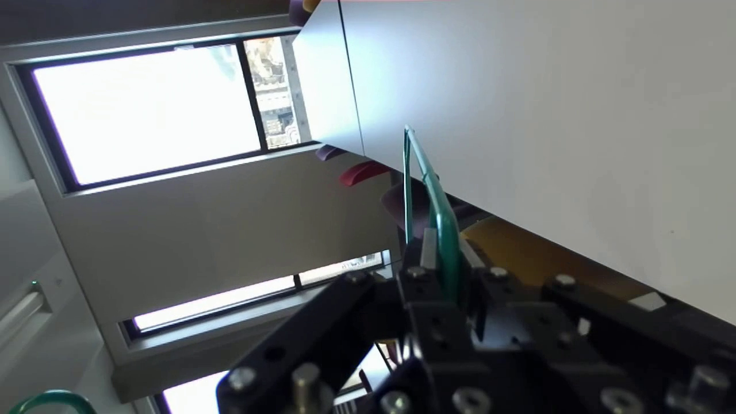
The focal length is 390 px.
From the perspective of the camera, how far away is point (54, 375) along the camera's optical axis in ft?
6.703

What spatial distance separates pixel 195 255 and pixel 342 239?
1382mm

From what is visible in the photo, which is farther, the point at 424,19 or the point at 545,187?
the point at 424,19

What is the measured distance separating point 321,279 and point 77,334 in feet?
7.581

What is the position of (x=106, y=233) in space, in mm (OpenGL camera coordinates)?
(-2172, -231, -3341)

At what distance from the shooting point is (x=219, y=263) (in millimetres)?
3668

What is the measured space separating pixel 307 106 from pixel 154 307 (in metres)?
2.342

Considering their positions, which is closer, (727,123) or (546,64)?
(727,123)

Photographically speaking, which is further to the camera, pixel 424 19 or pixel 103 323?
pixel 103 323

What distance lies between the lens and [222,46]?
132.92 inches

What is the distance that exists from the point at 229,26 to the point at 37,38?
1.347 m

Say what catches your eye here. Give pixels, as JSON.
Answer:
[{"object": "hanger", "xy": [440, 201]}]

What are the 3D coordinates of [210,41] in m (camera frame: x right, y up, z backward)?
(-1.265, 1.379, -3.290)

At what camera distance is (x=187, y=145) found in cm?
351.4

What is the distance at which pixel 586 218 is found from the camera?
24.93 inches

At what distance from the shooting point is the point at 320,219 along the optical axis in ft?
12.608

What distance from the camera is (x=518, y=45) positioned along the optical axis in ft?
2.265

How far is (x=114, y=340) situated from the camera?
11.780 ft
